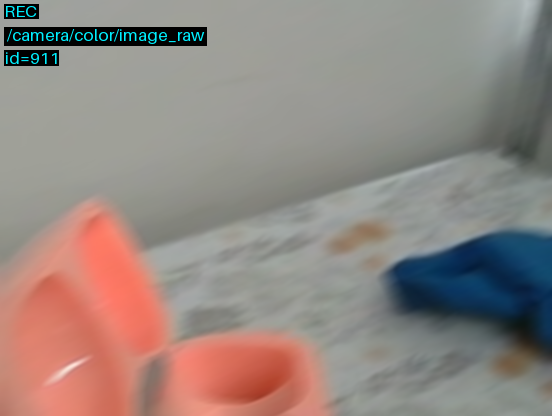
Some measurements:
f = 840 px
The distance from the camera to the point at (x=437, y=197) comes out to 902 mm.
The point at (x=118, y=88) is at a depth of 718 mm.
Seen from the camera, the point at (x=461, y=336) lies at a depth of 691 mm.
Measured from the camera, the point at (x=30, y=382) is 69 mm away.
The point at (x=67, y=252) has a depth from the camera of 85 mm.
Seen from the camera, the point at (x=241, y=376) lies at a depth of 106 mm.
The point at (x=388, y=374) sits 642 mm from the camera.
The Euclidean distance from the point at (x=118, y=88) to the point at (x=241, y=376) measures 639 mm.
